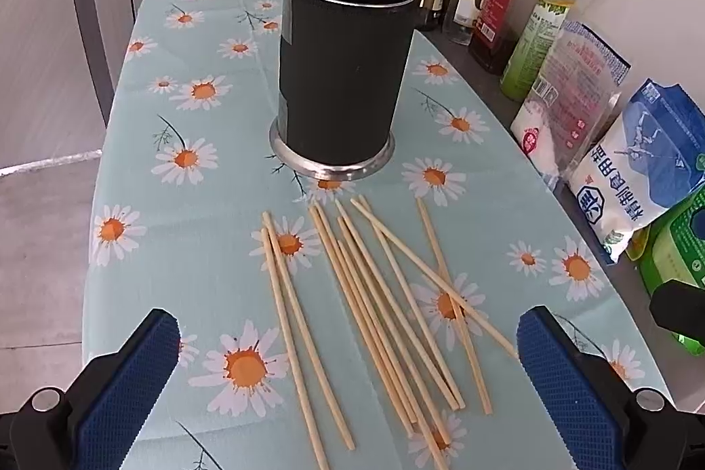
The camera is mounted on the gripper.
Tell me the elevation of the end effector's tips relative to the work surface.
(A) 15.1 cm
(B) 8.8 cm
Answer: A
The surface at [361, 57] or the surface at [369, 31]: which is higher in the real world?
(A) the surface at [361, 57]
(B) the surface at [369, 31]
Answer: B
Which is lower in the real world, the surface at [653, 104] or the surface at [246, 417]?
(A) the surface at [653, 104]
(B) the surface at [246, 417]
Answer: B
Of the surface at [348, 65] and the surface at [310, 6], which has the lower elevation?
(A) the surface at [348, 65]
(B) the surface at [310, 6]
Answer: A
